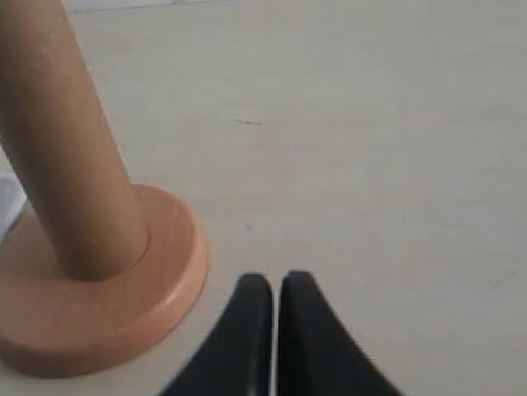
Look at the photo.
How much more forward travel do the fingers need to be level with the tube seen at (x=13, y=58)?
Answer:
about 15.4 cm
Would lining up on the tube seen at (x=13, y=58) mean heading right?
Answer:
no
